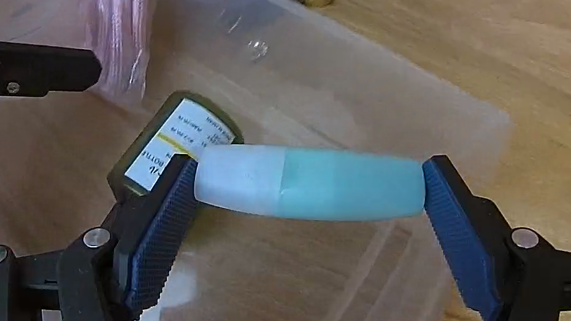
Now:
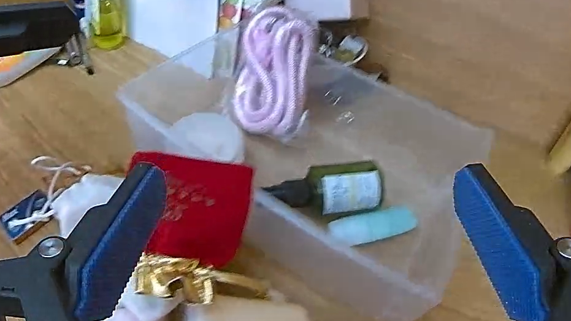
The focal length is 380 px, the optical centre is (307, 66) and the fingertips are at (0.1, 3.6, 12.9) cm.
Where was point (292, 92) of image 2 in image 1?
[122, 18]
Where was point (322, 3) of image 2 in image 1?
out of view
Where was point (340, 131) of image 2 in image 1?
[243, 72]
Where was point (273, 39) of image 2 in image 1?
out of view
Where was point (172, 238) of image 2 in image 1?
out of view
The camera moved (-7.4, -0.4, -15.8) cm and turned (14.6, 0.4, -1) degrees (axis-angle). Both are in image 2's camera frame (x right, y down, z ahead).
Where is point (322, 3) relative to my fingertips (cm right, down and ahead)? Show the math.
Same point in image 1: out of view, so can't triangulate
Depth ~ 37.0 cm
Right of the camera = (x - centre x) * depth / focal length = (322 - 307) * 37.0 / 380 = 1.5 cm
Down from the camera = (y - centre y) * depth / focal length = (3 - 66) * 37.0 / 380 = -6.1 cm
Offset = (right, down, depth) - fingertips = (1.5, -6.1, 37.0) - (0.1, 3.6, 12.9) = (1.4, -9.7, 24.1) cm
Would closing now pinch that exact spot? no
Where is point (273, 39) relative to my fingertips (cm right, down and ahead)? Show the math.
Same point in image 1: out of view, so can't triangulate
Depth ~ 32.8 cm
Right of the camera = (x - centre x) * depth / focal length = (273 - 307) * 32.8 / 380 = -2.9 cm
Down from the camera = (y - centre y) * depth / focal length = (39 - 66) * 32.8 / 380 = -2.3 cm
Offset = (right, down, depth) - fingertips = (-2.9, -2.3, 32.8) - (0.1, 3.6, 12.9) = (-3.0, -5.9, 19.9) cm
Would closing now pinch that exact spot? no
